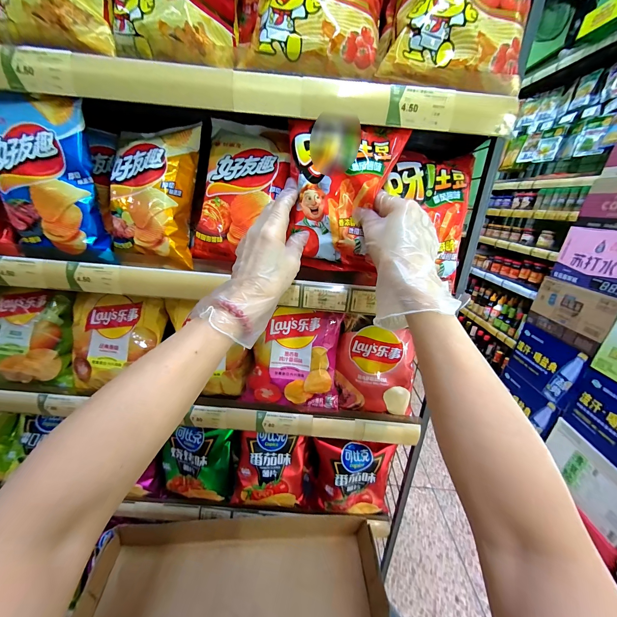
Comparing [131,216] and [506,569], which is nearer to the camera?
[506,569]

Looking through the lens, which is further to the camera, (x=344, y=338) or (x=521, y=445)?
(x=344, y=338)

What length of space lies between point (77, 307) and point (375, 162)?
1.627 feet

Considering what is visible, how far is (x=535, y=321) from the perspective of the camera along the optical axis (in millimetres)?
1190

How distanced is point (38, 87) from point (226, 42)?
8.20 inches

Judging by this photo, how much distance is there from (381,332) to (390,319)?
13.7 centimetres

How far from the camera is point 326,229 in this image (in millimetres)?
324

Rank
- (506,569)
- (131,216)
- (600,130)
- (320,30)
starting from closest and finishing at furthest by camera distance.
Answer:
(506,569) → (320,30) → (131,216) → (600,130)

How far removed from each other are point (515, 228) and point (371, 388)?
62.25 inches

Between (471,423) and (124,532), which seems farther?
(124,532)

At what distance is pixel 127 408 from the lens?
0.20 metres

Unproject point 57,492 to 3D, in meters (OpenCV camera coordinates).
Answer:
(-0.157, 0.115, 0.169)

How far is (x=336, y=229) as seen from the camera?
31.9 centimetres

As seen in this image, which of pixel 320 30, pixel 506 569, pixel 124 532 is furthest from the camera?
pixel 124 532

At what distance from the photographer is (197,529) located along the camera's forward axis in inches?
17.36

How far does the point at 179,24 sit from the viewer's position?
10.87 inches

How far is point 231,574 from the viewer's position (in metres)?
0.42

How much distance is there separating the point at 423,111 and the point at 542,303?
4.137ft

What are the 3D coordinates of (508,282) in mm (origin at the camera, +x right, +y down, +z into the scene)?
(1099, -143, 1479)

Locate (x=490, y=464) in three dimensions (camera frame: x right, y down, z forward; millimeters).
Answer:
(134, 115, 199)

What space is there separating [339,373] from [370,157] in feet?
1.03

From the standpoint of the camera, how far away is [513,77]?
0.28 meters

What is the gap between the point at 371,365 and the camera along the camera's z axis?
41.8 cm
